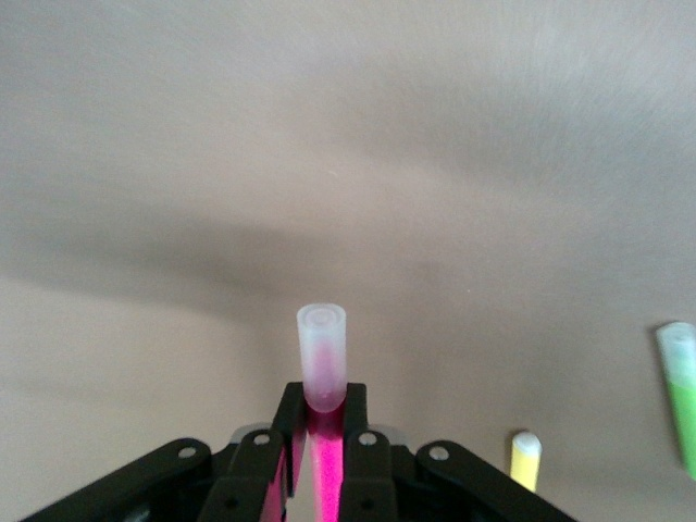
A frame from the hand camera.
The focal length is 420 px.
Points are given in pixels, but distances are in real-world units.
Tell me the distance between the point at (639, 296) and the point at (215, 438).
24.7 centimetres.
Tell me how far into the scene the point at (306, 35) sits, measured from the camera.
15.2 centimetres.
How far is the point at (639, 296) from where the picture was taken?
20.1 centimetres.
How much further away from here is the point at (215, 438) than the point at (166, 209)?
7.2 centimetres.
Ranking the point at (382, 494) and the point at (370, 318) by distance from the camera, which comes out farther?
The point at (370, 318).
Checking: how far is the point at (27, 126) from my camera right now?
17.1 centimetres.
Quick check: how far is the point at (370, 318) from the point at (166, 209)?
10.8 centimetres.
